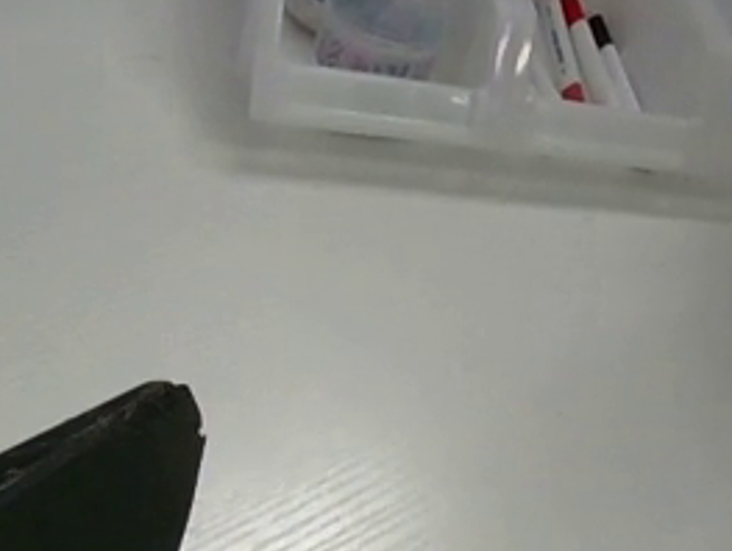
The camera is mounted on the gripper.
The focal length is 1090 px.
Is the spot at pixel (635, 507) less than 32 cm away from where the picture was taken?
nope
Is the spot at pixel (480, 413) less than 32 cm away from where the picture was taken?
nope
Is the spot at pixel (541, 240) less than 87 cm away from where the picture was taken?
yep
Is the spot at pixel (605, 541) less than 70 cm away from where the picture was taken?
yep
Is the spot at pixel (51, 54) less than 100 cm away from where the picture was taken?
yep
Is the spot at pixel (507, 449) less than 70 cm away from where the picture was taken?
yep
